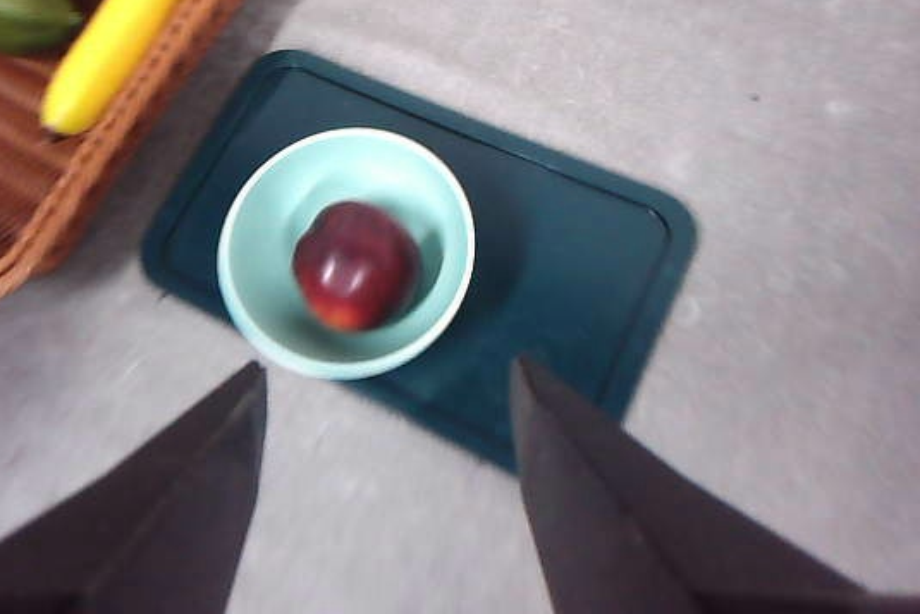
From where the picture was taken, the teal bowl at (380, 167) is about 39.9 cm away.
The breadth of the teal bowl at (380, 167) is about 12.1 cm.
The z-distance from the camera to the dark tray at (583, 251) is 40.1 cm.
